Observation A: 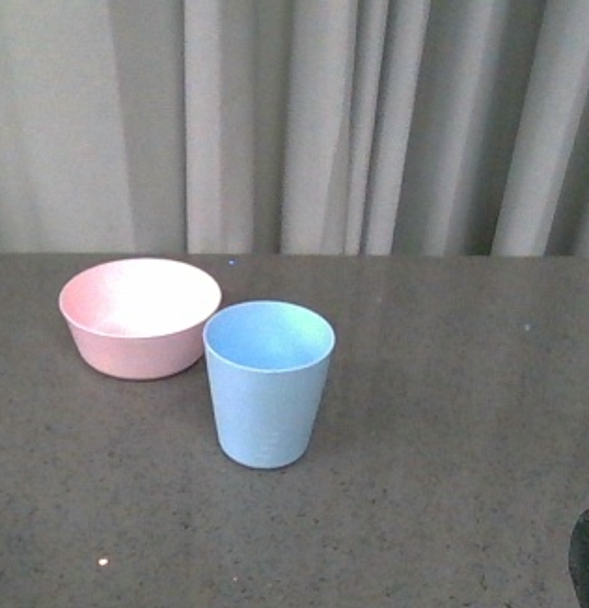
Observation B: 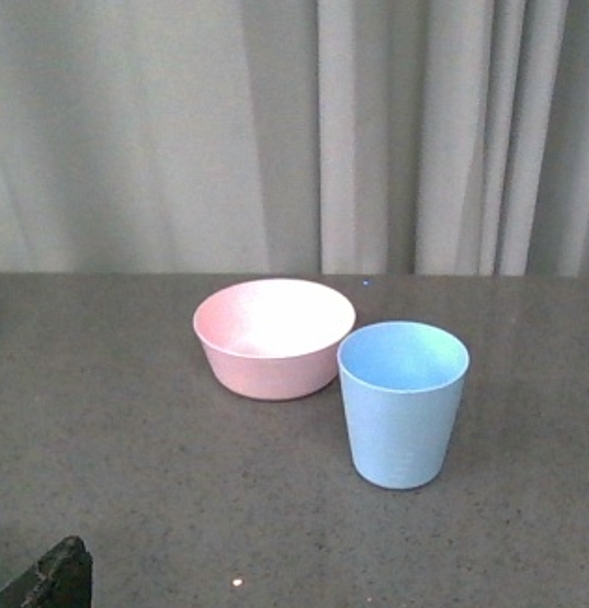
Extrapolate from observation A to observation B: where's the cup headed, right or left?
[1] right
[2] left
1
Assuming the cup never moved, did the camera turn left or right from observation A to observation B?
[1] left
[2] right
1
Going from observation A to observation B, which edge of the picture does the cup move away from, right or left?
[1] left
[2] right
1
